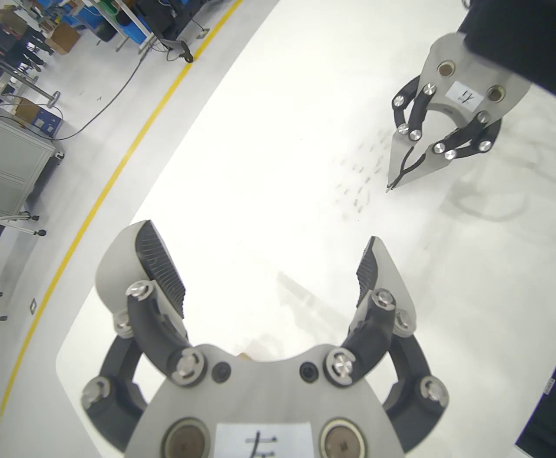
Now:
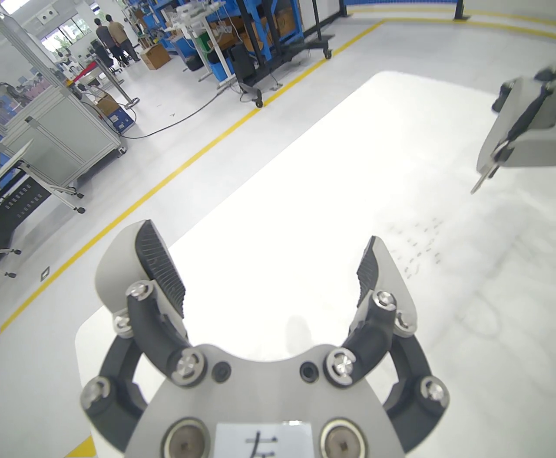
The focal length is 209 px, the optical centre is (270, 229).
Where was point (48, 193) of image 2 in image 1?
[3, 226]
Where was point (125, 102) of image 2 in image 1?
[46, 101]
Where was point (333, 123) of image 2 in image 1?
[253, 54]
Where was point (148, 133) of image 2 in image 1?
[80, 127]
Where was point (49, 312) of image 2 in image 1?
[52, 341]
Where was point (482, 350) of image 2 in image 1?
[452, 273]
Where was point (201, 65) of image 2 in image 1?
[114, 31]
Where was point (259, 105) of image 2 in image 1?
[190, 59]
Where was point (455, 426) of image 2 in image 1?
[434, 360]
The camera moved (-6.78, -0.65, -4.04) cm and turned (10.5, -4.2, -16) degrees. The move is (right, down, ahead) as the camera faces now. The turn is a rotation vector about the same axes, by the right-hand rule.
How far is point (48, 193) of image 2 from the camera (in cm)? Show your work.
In image 1: (3, 226)
Lens distortion: too large to triangulate
Depth by eye ≈ 206.1 cm
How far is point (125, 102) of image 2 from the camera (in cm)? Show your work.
In image 1: (46, 101)
Lens distortion: too large to triangulate
Depth by eye ≈ 385.2 cm
